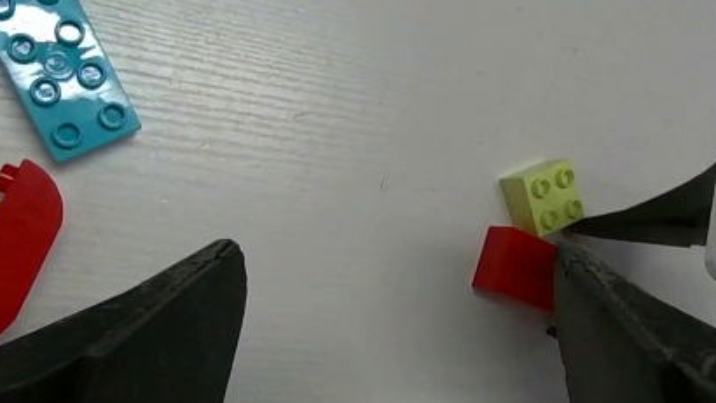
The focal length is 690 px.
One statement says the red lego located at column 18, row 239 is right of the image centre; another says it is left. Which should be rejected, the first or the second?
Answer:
the first
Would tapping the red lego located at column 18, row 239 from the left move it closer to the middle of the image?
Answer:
yes
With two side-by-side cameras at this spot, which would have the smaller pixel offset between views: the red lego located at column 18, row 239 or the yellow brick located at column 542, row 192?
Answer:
the yellow brick
